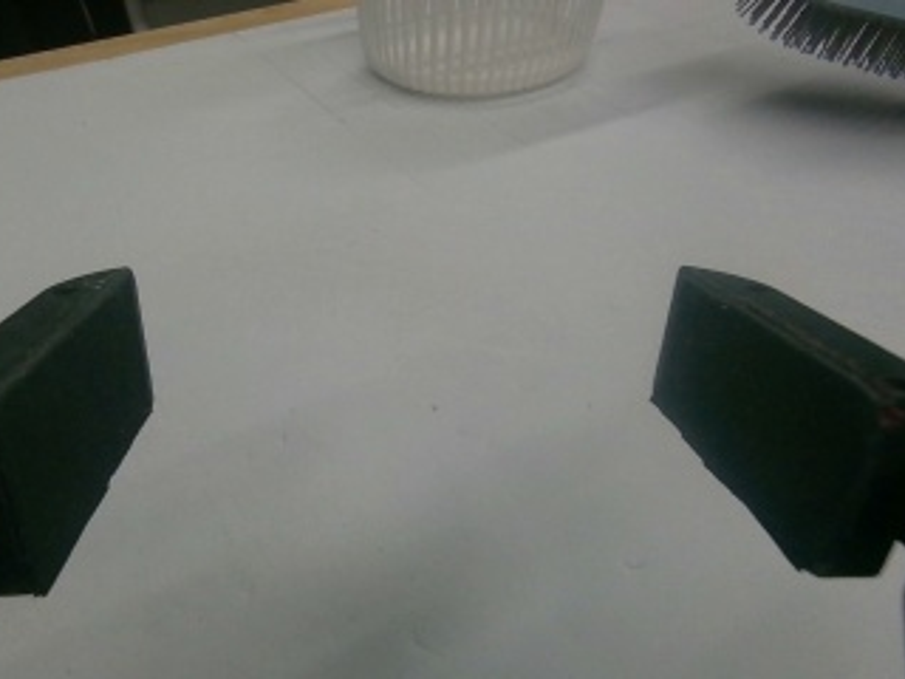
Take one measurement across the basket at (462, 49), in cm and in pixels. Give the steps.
Real size ≈ 11.7 cm
Edge pixels: (363, 48), (589, 48)
Size in the image = 589 - 363 = 226 px
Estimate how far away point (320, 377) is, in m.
0.181
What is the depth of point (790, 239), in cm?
22.5
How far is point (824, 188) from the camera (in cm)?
25.0
